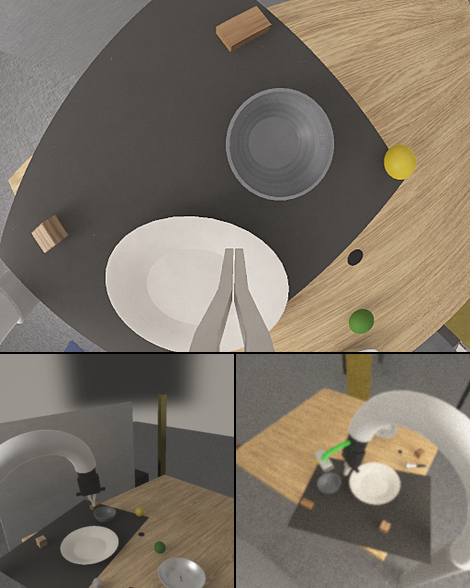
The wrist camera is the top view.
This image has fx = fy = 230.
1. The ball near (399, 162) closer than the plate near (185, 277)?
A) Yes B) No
A)
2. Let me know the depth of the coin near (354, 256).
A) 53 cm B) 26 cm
B)
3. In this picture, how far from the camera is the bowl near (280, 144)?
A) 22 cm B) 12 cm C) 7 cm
A)
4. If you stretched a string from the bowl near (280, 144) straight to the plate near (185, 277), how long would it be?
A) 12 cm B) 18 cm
B)
